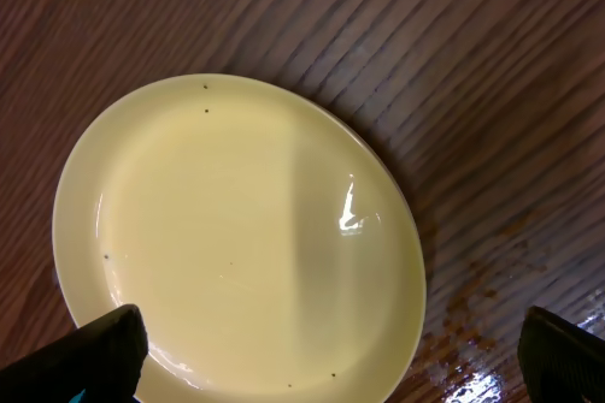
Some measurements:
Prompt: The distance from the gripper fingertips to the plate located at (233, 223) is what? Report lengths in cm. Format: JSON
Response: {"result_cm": 11.5}

